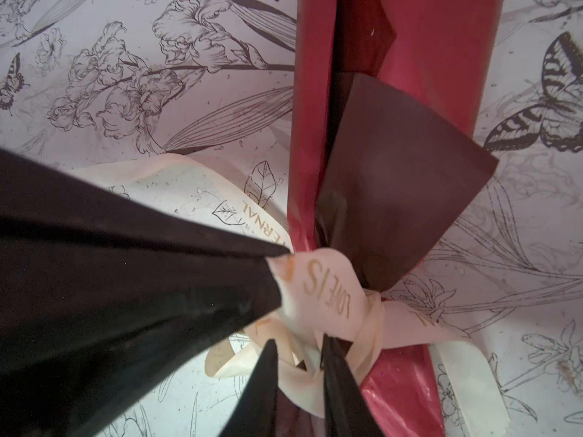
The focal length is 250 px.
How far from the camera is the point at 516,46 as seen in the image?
168 mm

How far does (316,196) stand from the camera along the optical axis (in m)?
0.144

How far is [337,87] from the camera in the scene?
0.144 meters

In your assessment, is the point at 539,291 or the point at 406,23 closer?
the point at 406,23

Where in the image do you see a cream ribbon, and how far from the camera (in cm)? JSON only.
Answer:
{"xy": [327, 291], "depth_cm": 8.4}

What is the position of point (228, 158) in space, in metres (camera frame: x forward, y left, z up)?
(0.228, 0.058, 0.052)

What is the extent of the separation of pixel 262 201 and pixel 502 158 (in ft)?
0.586

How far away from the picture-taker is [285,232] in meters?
0.202

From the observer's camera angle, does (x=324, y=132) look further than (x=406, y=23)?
Yes

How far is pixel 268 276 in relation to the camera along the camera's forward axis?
2.50 inches

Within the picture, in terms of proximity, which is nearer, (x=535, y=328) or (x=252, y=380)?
(x=252, y=380)

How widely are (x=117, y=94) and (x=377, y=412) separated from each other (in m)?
0.364

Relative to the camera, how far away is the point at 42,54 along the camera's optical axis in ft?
1.095

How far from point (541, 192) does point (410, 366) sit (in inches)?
5.39

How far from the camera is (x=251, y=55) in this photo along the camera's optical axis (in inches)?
9.22

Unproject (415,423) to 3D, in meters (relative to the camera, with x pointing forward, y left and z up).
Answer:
(0.122, -0.062, -0.095)

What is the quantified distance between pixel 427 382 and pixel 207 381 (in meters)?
0.169

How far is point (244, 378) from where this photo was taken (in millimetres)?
199
